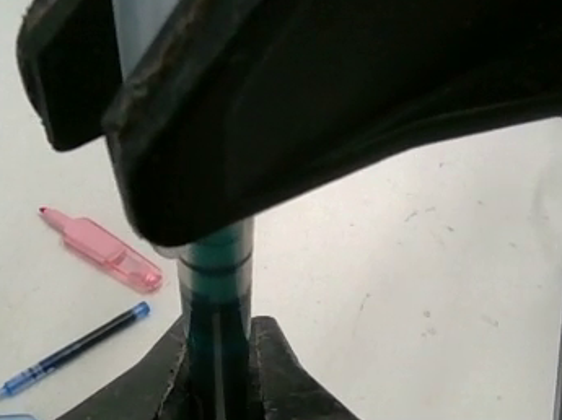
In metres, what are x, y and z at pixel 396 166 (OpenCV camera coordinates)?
(0.109, -0.040, 0.614)

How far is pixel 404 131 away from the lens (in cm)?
6.7

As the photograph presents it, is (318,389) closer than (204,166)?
No

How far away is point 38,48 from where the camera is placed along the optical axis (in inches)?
2.33

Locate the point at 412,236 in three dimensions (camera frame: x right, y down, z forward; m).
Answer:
(0.113, 0.024, 0.557)

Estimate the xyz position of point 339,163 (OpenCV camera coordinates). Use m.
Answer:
(0.006, -0.004, 0.064)

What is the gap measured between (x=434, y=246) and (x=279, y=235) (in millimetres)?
135

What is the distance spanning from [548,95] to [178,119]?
0.043 m

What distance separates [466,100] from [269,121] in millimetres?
25

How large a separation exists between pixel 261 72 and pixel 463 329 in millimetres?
480

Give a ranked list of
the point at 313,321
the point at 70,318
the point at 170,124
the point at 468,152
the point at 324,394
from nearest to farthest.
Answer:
1. the point at 170,124
2. the point at 324,394
3. the point at 70,318
4. the point at 313,321
5. the point at 468,152

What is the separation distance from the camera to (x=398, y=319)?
0.493 m

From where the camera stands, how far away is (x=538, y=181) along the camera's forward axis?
2.091ft

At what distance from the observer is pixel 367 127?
64 mm

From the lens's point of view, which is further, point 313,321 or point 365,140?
point 313,321

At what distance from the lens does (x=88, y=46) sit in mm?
61

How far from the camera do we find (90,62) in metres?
0.063

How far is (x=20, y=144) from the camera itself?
0.549 m

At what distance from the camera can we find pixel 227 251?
0.271ft

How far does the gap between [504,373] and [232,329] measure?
43.5 cm

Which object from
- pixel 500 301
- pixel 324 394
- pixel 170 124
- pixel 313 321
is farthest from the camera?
pixel 500 301

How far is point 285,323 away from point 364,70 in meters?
0.426

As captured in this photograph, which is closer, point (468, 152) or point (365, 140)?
point (365, 140)
